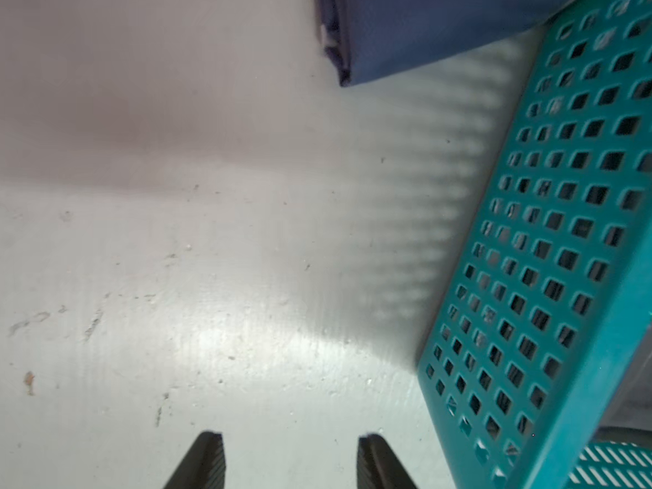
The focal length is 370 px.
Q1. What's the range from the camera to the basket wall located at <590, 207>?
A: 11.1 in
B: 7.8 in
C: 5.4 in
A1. C

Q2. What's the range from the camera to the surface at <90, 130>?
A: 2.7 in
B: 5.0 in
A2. B

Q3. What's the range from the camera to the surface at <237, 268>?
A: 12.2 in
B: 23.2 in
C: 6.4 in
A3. C

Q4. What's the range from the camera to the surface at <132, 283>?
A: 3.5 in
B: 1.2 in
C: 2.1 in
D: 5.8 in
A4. D

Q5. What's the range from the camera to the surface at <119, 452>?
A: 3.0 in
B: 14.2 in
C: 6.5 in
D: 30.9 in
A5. C

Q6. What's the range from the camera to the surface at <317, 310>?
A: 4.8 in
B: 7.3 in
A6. B

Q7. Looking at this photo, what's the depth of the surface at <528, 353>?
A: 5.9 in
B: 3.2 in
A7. A

